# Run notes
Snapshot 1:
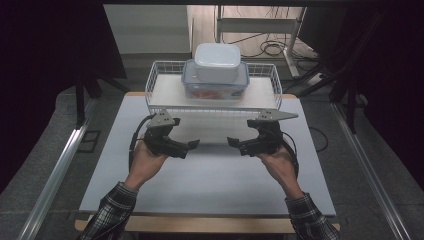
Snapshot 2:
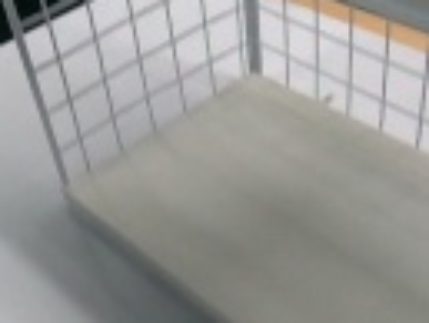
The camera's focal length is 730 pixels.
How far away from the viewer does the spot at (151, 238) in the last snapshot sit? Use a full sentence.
From the lens, the spot at (151, 238) in the last snapshot is about 37.1 cm away.

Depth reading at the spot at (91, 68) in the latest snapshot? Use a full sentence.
Seen from the camera, the spot at (91, 68) in the latest snapshot lies at a depth of 53.3 cm.

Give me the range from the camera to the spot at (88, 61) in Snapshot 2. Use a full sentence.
The z-distance from the camera to the spot at (88, 61) in Snapshot 2 is 54.2 cm.

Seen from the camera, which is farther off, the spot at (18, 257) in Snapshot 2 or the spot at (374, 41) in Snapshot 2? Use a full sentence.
Between the spot at (374, 41) in Snapshot 2 and the spot at (18, 257) in Snapshot 2, the one that lies farther from the camera is the spot at (374, 41) in Snapshot 2.

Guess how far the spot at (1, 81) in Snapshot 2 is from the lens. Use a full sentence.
The camera sees the spot at (1, 81) in Snapshot 2 at a depth of 53.8 cm.

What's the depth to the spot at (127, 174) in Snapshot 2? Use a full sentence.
The spot at (127, 174) in Snapshot 2 appears at a camera distance of 41.4 cm.

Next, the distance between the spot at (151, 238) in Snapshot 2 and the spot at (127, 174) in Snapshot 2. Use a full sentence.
The distance of the spot at (151, 238) in Snapshot 2 from the spot at (127, 174) in Snapshot 2 is about 5.6 cm.

